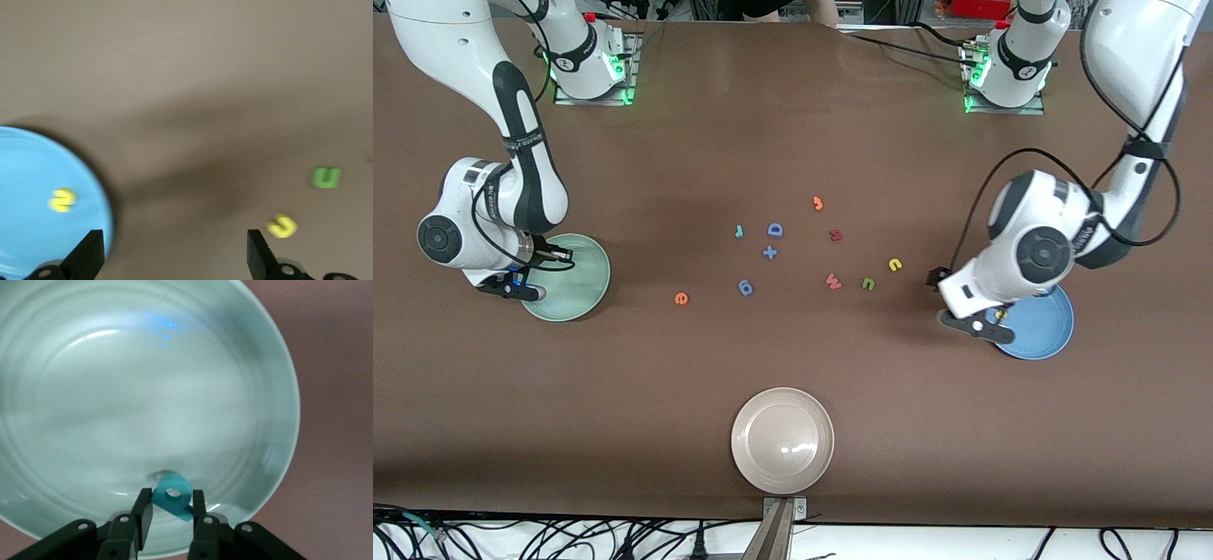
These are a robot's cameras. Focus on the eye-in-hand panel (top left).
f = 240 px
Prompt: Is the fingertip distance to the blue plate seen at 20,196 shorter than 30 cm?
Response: Yes.

